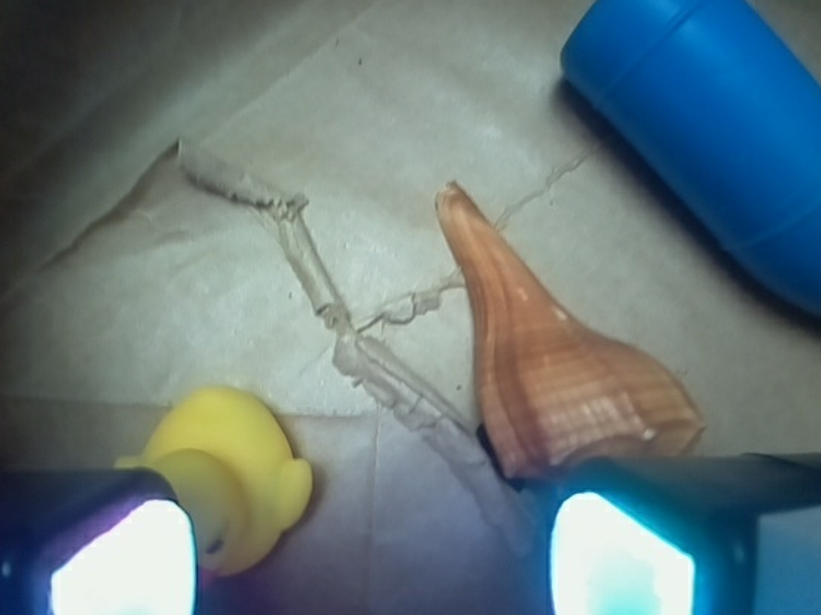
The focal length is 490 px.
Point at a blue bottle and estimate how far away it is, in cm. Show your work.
Location: (727, 123)
Edges: (682, 201), (814, 78)
Span in pixels = √((814 - 682)² + (201 - 78)²) = 180 px
Physical span ≈ 3.3 cm
Depth = focal length × physical span / span in pixels = 490 × 3.3 / 180 = 9.0 cm
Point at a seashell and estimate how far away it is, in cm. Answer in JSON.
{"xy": [558, 359], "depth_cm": 8.1}
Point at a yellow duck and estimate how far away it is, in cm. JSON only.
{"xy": [230, 469], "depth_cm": 8.6}
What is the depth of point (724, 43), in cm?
8.0
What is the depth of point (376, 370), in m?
0.098
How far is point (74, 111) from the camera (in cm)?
10.4
